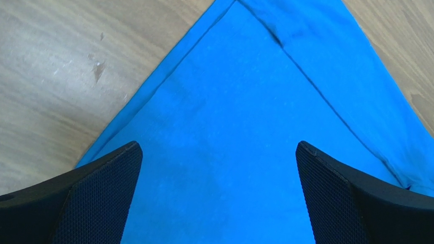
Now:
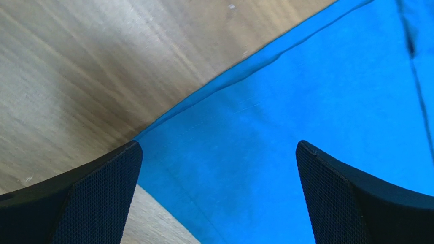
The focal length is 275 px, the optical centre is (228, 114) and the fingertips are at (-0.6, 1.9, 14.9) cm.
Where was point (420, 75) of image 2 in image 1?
[295, 57]
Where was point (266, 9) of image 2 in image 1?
[131, 55]
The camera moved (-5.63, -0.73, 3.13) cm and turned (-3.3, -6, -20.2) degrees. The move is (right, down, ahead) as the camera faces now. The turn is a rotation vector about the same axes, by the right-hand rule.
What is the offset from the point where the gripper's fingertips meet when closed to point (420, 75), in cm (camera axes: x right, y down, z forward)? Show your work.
Same point in image 1: (295, 57)
Lens distortion: small
Corrected for the turn = (295, 57) rotated by (3.3, 6, 20.2) degrees = (346, 72)
Shift in x = 346 − 420 = -74 px
Pixels from centre = 346 − 228 = 118 px
Depth = (focal length × move right − pixels from centre × move ahead) ÷ shift = (275 × (-5.63) − 118 × 3.13) ÷ (-74) = (-1548.25 − 369.34) ÷ (-74) = -1917.59 ÷ (-74) = 25.9 cm
Right of the camera ≈ 18.3 cm
Down from the camera ≈ -3.7 cm
From the fingertips = (right, down, depth) − fingertips = (18.3, -3.7, 25.9) − (-0.6, 1.9, 14.9) = (18.9, -5.6, 11.0) cm
If I closed now, would that point be between the fingertips? no
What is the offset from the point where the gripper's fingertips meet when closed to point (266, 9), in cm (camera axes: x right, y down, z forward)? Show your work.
Same point in image 1: (131, 55)
Lens distortion: small
Corrected for the turn = (131, 55) rotated by (3.3, 6, 20.2) degrees = (189, 15)
Shift in x = 189 − 266 = -77 px
Pixels from centre = 189 − 228 = -39 px
Depth = (focal length × move right − pixels from centre × move ahead) ÷ shift = (275 × (-5.63) − (-39) × 3.13) ÷ (-77) = (-1548.25 − (-122.07)) ÷ (-77) = -1426.18 ÷ (-77) = 18.5 cm
Right of the camera = (x − centre x) × depth ÷ focal length = (266 − 228) × 18.5 ÷ 275 = 2.6 cm
Down from the camera = (y − centre y) × depth ÷ focal length = (9 − 114) × 18.5 ÷ 275 = -7.1 cm
From the fingertips = (right, down, depth) − fingertips = (2.6, -7.1, 18.5) − (-0.6, 1.9, 14.9) = (3.2, -9.0, 3.6) cm
If I closed now, would that point be between the fingertips? no
